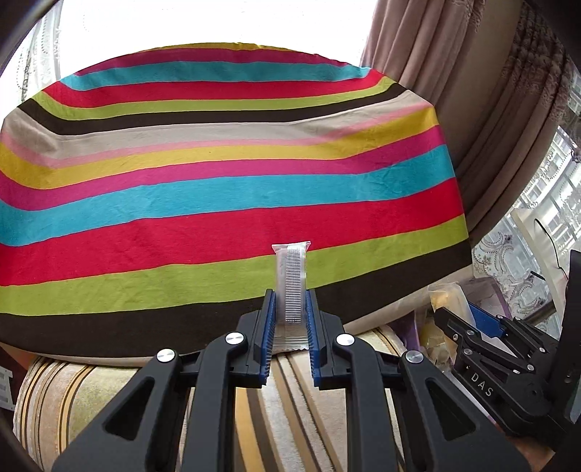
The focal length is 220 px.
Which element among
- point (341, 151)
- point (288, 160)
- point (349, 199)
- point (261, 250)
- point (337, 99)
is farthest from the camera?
point (337, 99)

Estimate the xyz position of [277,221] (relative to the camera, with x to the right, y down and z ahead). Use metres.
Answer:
(-0.017, -0.023, 0.263)

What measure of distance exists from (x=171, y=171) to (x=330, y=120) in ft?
1.064

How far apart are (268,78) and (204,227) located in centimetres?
44.1

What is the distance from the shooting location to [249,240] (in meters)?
0.238

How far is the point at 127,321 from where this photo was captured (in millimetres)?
155

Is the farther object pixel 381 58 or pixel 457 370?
pixel 381 58

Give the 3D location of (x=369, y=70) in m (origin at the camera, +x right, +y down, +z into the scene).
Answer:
(0.214, -0.467, 0.452)

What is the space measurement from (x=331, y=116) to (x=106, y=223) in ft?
1.468

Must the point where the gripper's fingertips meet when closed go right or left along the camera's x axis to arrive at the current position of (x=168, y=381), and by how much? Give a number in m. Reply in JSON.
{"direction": "left", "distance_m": 0.039}

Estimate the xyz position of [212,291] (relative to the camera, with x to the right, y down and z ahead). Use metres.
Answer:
(-0.074, 0.047, 0.195)

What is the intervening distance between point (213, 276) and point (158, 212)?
0.375 feet

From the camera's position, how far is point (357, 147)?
383 mm

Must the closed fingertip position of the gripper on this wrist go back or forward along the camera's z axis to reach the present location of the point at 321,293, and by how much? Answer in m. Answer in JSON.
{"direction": "forward", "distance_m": 0.088}

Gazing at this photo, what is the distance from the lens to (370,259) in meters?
0.259

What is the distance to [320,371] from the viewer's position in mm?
66

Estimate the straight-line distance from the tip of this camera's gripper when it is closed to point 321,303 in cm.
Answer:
9.1

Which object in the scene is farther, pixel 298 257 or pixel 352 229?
pixel 352 229

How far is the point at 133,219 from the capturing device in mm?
219

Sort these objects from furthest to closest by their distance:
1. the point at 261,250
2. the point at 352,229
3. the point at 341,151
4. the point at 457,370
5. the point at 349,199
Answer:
1. the point at 341,151
2. the point at 349,199
3. the point at 352,229
4. the point at 261,250
5. the point at 457,370

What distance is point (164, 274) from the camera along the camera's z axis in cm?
19.3

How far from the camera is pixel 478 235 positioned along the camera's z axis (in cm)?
66.7

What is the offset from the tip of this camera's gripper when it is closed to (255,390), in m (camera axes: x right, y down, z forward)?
(-0.027, 0.076, 0.007)

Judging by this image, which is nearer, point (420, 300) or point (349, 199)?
point (420, 300)

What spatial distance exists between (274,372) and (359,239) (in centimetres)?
18.8

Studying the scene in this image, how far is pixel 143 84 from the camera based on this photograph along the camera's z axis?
32.8 cm

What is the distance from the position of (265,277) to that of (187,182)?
6.82 inches
